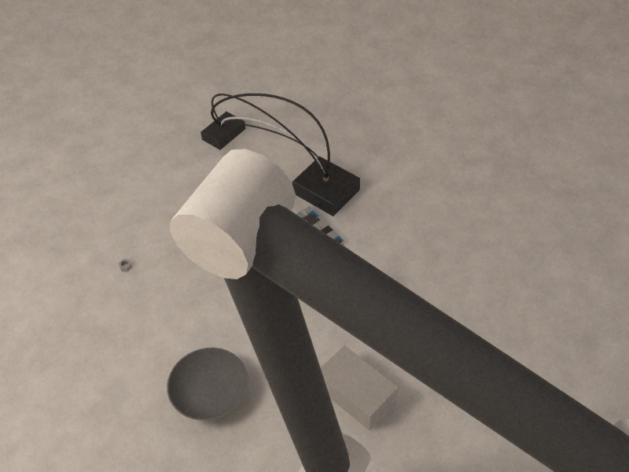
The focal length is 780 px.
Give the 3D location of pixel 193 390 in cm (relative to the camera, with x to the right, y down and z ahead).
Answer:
(-24.5, 31.1, 156.7)

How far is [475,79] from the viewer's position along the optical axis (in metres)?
2.15

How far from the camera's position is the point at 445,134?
79.54 inches

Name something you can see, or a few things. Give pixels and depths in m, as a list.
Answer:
- bowl (207,384): 1.576 m

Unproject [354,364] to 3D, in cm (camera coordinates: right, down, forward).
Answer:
(7.8, 25.3, 152.9)

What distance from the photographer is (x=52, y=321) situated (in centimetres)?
168.5

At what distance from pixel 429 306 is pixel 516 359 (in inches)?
34.36

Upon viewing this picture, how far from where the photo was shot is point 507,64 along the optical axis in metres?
2.19

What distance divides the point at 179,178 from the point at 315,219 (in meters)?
0.37

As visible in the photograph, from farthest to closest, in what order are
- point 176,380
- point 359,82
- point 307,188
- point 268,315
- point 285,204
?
point 359,82, point 307,188, point 176,380, point 268,315, point 285,204

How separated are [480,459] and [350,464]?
35.9 centimetres

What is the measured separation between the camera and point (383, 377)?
1510mm

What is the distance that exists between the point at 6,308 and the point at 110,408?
36.2cm

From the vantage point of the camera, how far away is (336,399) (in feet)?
5.02

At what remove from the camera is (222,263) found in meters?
0.81

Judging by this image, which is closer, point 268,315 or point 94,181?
point 268,315

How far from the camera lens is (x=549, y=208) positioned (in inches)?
72.96

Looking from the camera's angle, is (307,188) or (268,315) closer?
(268,315)
